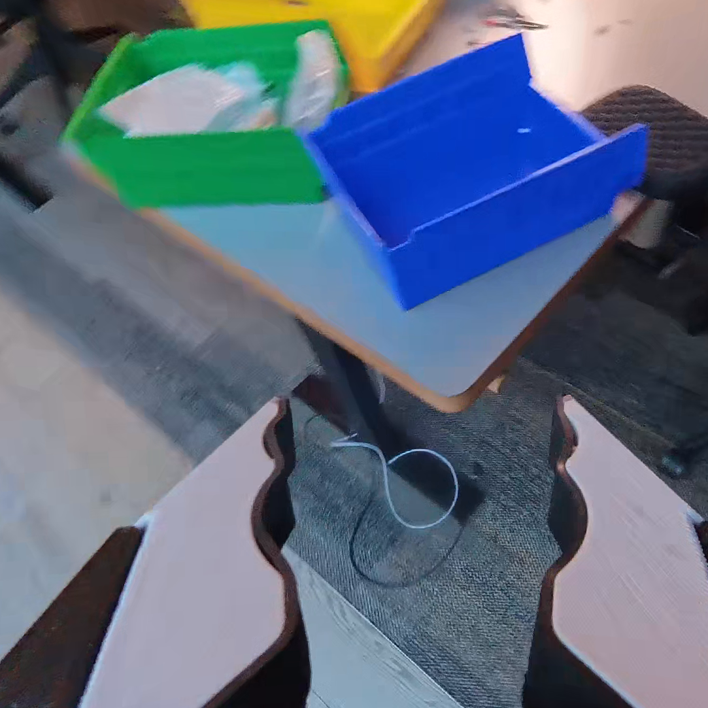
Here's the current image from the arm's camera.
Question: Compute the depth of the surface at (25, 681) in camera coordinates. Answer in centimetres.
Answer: Roughly 6.6 cm from the viewpoint.

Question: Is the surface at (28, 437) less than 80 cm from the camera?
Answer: no

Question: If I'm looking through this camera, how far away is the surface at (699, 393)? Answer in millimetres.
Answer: 1134 mm, roughly.

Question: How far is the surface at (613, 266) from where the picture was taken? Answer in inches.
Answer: I'd say 55.8 in.

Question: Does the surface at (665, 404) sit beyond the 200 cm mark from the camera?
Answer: no

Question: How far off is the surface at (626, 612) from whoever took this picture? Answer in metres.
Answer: It's about 0.065 m away.

